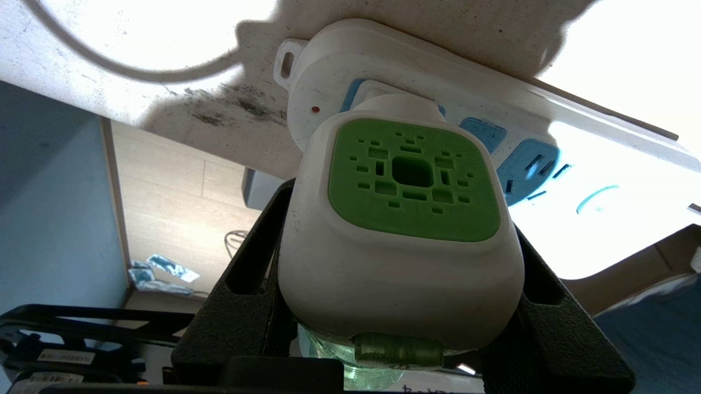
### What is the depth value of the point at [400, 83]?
4.6 inches.

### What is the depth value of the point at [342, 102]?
5.0 inches.

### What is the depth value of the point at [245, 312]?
3.1 inches.

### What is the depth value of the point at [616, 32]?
4.9 inches.

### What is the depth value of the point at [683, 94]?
5.6 inches.

